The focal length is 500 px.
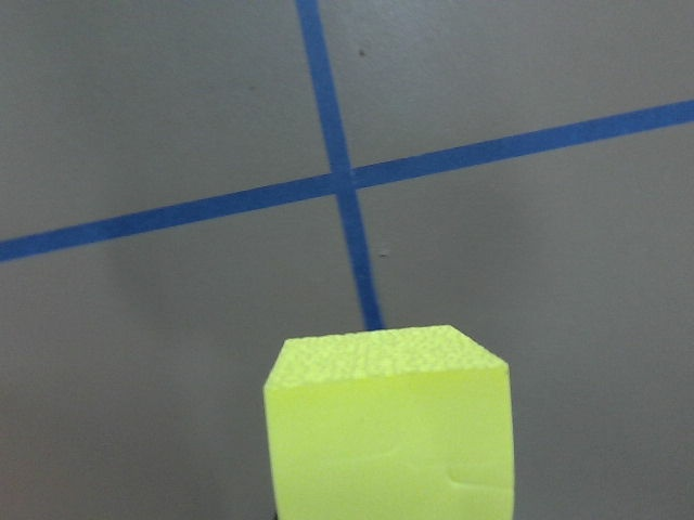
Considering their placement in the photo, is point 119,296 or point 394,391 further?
point 119,296

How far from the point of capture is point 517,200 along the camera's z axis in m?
0.235

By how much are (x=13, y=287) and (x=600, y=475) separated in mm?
298

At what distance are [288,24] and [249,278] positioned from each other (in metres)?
0.123

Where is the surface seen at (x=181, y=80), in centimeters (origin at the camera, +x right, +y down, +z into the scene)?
(-7.9, -8.5, 24.0)

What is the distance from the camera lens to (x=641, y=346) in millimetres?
235

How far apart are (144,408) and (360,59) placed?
199mm

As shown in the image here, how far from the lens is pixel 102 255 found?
0.244 m

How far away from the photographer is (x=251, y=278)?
0.241m

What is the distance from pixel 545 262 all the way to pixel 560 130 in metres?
0.062

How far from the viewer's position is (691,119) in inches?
9.12

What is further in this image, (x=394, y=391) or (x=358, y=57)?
(x=358, y=57)

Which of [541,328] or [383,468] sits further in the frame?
[541,328]

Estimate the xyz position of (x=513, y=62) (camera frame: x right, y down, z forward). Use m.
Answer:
(0.078, -0.092, 0.234)

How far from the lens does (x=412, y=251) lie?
0.238 meters

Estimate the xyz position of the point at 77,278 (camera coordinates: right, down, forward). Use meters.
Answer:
(-0.132, 0.010, 0.244)

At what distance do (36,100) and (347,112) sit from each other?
0.499ft

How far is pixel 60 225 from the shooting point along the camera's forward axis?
0.244m

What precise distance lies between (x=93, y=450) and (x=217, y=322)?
0.089 m

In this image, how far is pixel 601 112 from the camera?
233 millimetres

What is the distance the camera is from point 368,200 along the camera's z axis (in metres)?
0.238
